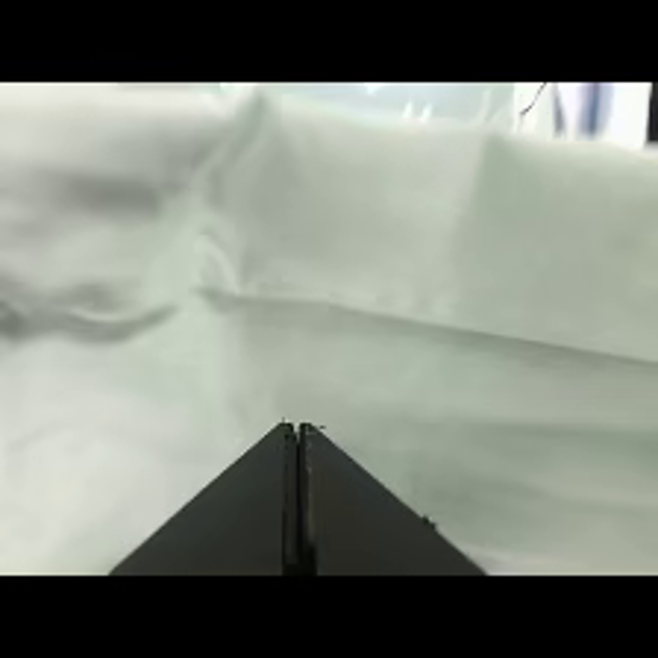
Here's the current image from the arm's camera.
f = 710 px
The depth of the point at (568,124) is 57.5cm.
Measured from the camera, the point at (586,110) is 60.8cm away.
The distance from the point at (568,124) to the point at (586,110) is 4.8cm.
